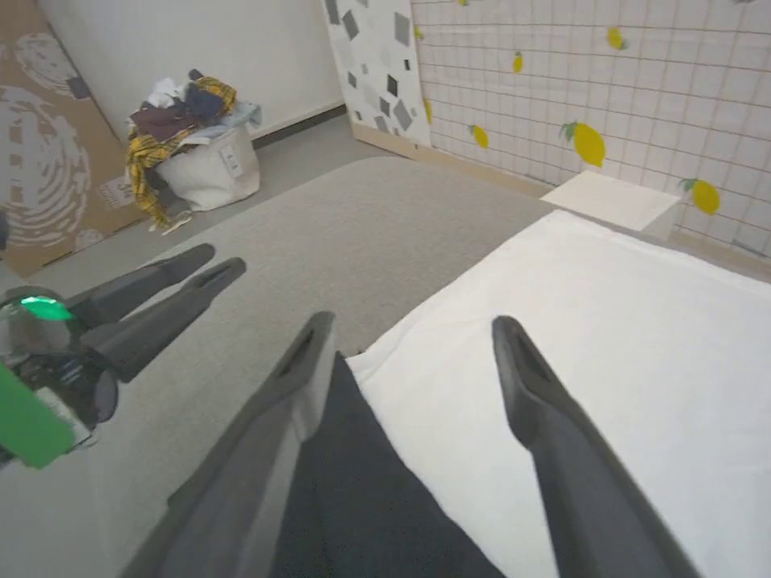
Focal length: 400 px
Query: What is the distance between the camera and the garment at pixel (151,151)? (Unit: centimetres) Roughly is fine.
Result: 124
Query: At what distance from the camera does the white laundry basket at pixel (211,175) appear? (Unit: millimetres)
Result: 1367
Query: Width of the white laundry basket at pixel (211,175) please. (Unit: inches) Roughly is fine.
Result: 8
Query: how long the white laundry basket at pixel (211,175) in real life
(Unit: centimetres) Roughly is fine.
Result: 32
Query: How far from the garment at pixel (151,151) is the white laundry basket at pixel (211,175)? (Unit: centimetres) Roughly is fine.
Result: 19
